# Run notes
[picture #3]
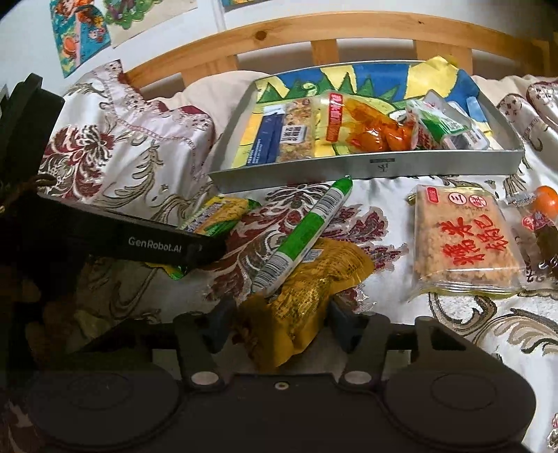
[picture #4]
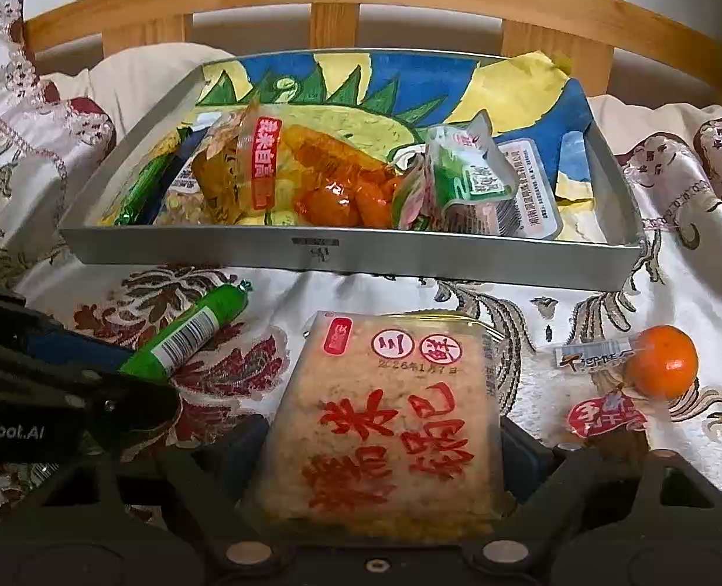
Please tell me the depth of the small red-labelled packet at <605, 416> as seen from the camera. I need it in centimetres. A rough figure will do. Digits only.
13

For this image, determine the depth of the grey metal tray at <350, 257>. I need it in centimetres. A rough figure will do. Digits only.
22

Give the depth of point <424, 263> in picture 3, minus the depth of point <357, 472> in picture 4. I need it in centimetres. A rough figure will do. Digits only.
3

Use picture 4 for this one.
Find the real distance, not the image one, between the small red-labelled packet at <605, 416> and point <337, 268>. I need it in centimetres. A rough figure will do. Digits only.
15

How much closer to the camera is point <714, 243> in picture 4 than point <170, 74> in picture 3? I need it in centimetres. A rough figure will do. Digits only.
23

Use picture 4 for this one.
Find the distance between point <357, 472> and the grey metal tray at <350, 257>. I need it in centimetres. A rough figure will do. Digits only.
13

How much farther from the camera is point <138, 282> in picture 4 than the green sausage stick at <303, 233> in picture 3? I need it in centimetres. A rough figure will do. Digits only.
5

